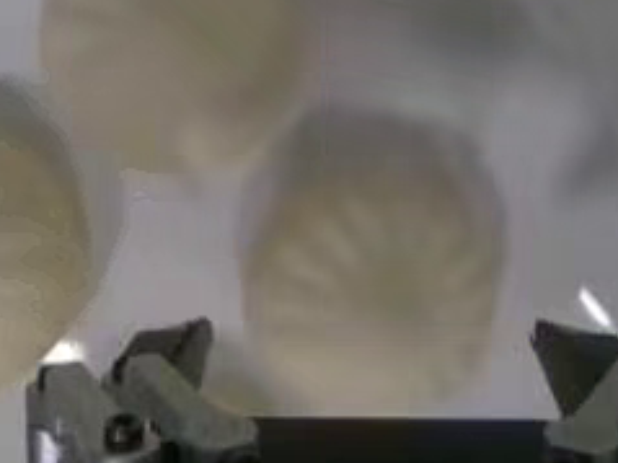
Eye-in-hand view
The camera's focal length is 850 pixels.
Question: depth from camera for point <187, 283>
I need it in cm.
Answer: 27.9 centimeters

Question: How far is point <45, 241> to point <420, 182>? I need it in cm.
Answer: 11.9 centimeters

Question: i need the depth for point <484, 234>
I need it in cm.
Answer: 28.2 centimeters

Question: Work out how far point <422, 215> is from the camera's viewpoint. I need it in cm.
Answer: 28.1 centimeters

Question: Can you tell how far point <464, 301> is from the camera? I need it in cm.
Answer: 28.5 centimeters

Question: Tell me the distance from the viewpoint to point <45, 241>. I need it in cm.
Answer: 26.0 centimeters

